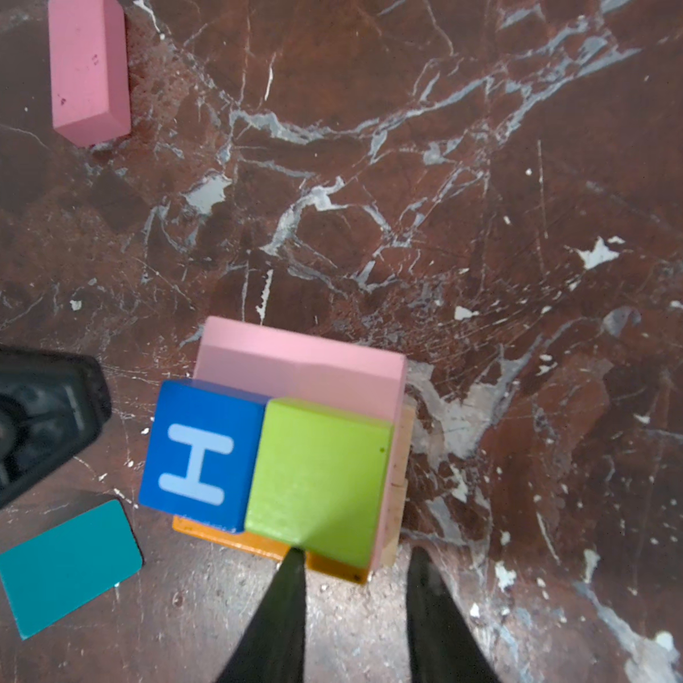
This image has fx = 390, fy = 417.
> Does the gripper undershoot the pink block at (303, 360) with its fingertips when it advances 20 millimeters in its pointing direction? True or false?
true
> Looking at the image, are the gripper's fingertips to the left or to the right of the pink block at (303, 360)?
right
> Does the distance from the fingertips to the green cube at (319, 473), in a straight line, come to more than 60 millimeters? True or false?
false
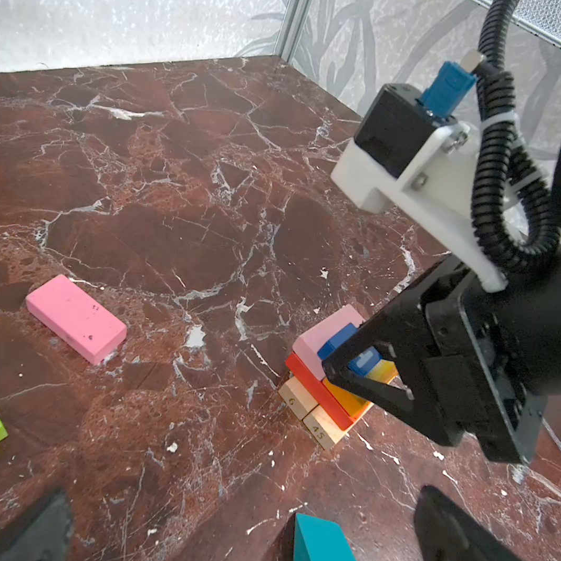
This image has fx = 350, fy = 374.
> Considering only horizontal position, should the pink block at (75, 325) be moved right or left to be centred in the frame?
right
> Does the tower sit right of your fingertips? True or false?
true
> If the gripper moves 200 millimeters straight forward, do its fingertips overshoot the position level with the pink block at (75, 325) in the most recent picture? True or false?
true
